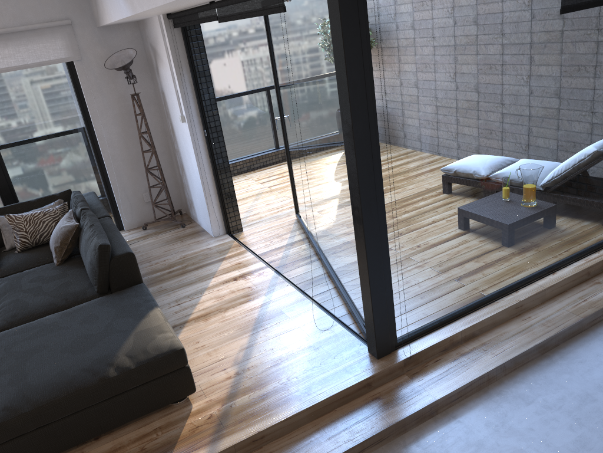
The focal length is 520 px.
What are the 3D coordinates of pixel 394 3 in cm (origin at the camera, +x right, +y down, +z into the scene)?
(44, -109, 247)

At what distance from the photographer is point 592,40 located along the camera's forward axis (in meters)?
3.19

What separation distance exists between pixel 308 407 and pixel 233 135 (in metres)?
5.05

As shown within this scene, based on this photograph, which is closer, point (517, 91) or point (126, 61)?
point (517, 91)

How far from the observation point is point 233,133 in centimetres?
716

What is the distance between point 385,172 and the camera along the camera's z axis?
273 cm

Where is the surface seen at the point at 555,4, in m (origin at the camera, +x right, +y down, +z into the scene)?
(1.44, -1.30, 2.96)

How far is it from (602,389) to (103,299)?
119 inches

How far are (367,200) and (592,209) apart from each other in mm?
1991

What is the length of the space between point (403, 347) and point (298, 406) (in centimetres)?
75

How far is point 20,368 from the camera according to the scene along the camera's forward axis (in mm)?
2812

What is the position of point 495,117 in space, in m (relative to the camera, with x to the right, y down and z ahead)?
(1.11, -0.67, 2.99)

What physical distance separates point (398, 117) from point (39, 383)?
2.28m

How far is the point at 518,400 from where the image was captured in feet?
9.36

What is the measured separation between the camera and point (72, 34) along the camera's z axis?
16.2ft

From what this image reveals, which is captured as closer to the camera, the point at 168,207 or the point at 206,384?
the point at 206,384

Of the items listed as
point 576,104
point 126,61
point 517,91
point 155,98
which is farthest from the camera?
point 155,98

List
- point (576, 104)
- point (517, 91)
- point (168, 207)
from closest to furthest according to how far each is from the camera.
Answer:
point (517, 91) < point (576, 104) < point (168, 207)

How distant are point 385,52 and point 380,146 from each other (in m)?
0.45

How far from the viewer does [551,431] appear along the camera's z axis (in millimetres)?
2631

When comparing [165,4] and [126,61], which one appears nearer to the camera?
[165,4]

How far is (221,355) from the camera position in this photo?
3.31m

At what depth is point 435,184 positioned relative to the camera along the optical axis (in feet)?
9.57
